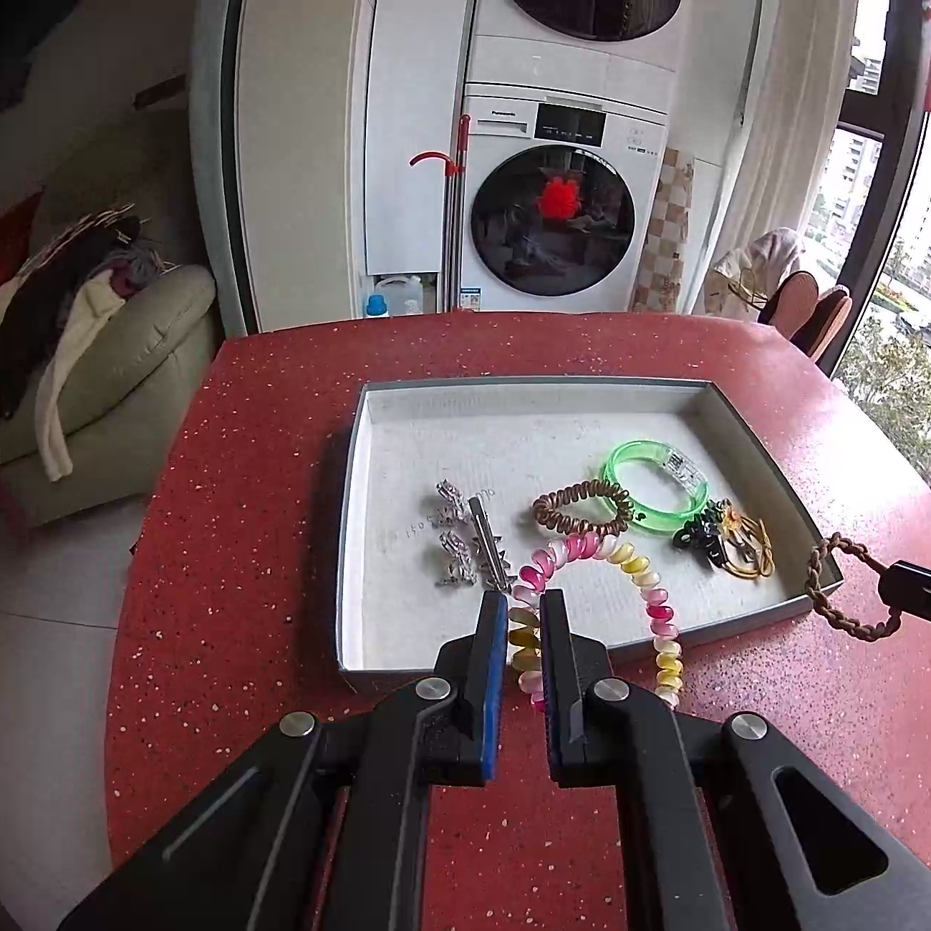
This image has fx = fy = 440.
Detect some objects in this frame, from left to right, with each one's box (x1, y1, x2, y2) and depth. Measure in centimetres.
white shallow tray: [335, 377, 821, 688], 31.9 cm
silver hair clip: [430, 479, 469, 528], 26.1 cm
silver hair clip: [438, 531, 478, 586], 23.9 cm
white washing machine: [461, 85, 666, 312], 104.2 cm
silver hair clip: [468, 496, 516, 594], 23.9 cm
green plastic bracelet: [602, 440, 710, 534], 30.9 cm

